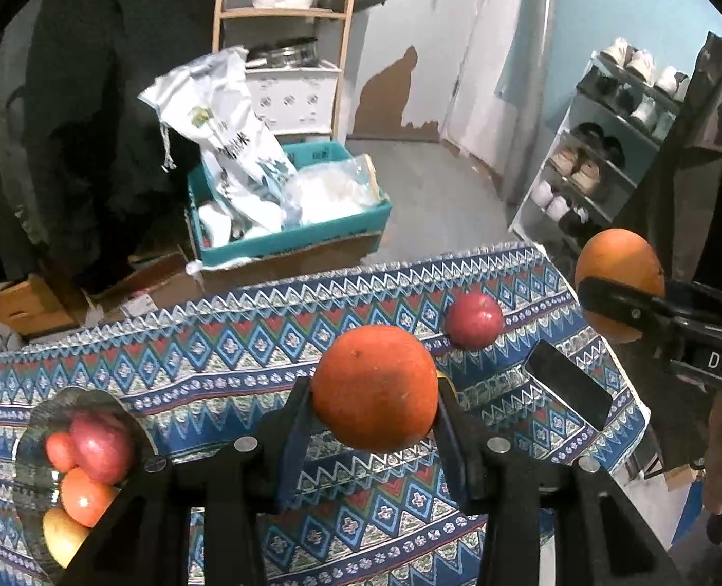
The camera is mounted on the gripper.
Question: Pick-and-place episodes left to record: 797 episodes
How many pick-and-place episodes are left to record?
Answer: There are 797 episodes left to record.

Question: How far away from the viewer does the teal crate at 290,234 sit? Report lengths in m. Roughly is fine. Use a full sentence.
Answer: The teal crate at 290,234 appears at a camera distance of 0.49 metres.

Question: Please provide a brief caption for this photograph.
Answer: Gripper holding a round orange fruit

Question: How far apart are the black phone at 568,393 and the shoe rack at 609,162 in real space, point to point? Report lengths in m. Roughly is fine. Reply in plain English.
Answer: Straight-line distance, the black phone at 568,393 to the shoe rack at 609,162: 0.90 metres.

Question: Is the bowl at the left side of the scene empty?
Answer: No, it contains fruit.

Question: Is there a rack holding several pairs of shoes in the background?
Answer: Yes, a rack with several pairs of shoes stands in the background.

